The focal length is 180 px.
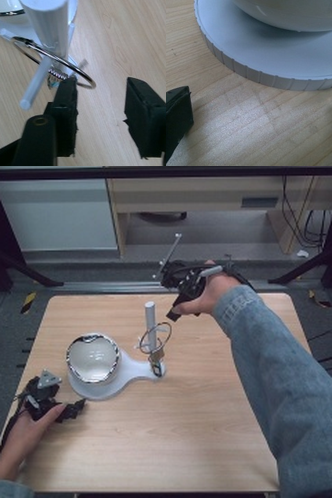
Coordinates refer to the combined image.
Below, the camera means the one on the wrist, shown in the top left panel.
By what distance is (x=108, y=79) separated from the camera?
1.089 ft

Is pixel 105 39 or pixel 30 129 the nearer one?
pixel 30 129

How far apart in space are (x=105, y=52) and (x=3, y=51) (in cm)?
18.4

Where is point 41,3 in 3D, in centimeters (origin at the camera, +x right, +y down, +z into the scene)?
(-1.6, -3.0, 6.8)

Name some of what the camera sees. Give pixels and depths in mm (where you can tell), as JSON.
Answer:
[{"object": "short side peg", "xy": [35, 83], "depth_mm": 115}, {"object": "metal ring", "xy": [75, 71]}]

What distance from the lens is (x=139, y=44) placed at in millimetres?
343

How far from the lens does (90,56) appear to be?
33.3 centimetres

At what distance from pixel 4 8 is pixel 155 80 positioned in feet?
0.973

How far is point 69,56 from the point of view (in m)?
0.323

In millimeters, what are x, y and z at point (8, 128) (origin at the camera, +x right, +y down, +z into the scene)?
(-127, 77, 310)

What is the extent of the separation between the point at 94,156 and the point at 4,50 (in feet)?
0.809

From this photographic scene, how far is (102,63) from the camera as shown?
33.4 centimetres

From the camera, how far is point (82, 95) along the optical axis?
325 mm

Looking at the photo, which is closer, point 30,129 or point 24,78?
point 30,129

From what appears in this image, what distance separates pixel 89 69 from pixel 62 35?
23.2cm

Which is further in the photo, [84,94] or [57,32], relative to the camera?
[84,94]

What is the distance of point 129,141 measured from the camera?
32.6 centimetres

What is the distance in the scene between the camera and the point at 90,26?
0.338 meters
